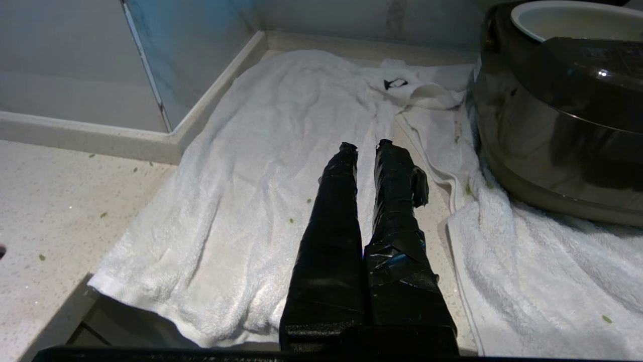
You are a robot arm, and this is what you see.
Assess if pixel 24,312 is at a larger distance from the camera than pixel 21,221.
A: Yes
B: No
B: No
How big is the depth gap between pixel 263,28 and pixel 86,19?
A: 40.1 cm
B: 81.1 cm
A: 40.1 cm
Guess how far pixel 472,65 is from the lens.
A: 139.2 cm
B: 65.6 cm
B: 65.6 cm
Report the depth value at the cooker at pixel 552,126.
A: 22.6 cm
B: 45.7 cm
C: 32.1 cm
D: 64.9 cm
C: 32.1 cm
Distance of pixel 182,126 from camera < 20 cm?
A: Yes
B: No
B: No
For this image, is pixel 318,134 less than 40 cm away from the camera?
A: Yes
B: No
B: No
